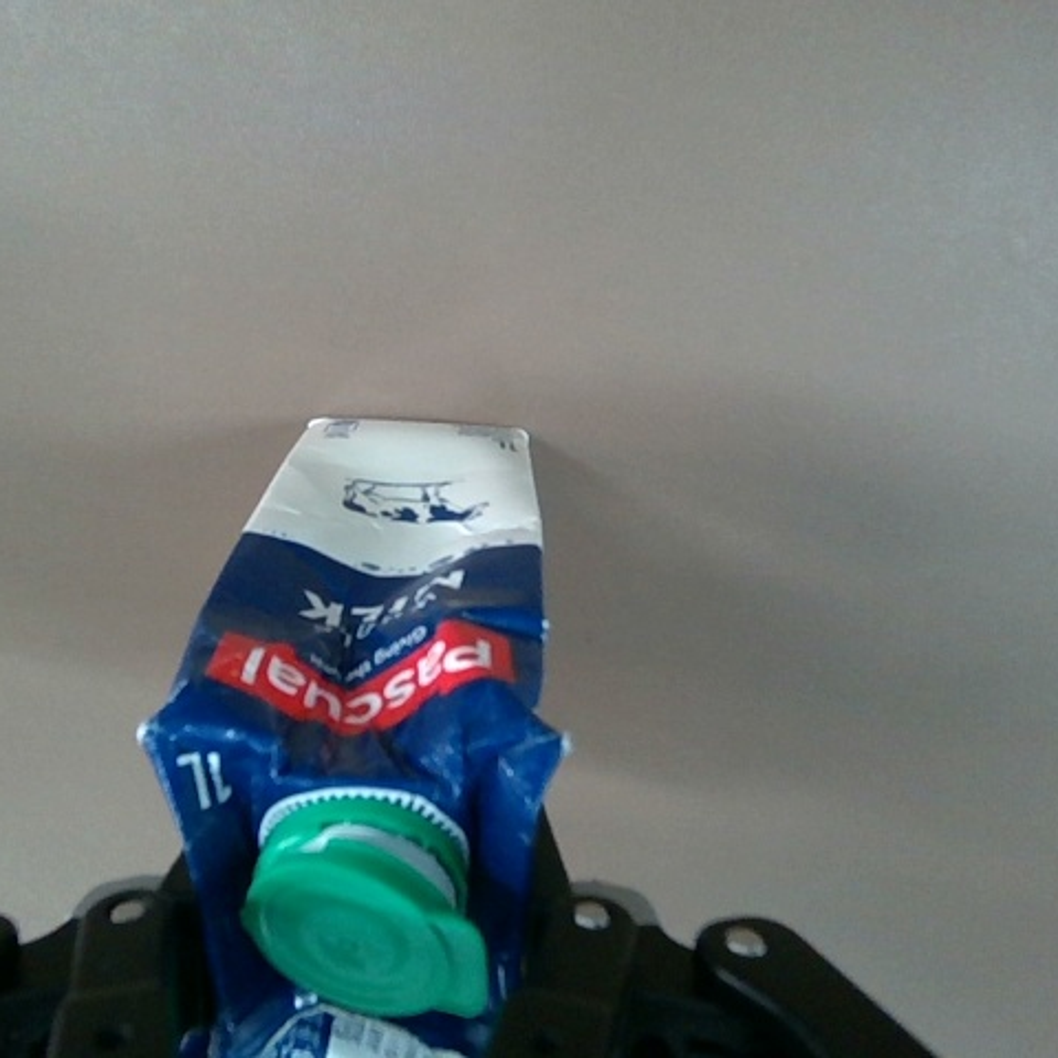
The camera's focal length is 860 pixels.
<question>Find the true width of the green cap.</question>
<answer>From the image, the width of the green cap is estimated at 1.2 inches.</answer>
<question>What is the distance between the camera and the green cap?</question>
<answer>From the lens, the green cap is about 4.4 inches away.</answer>
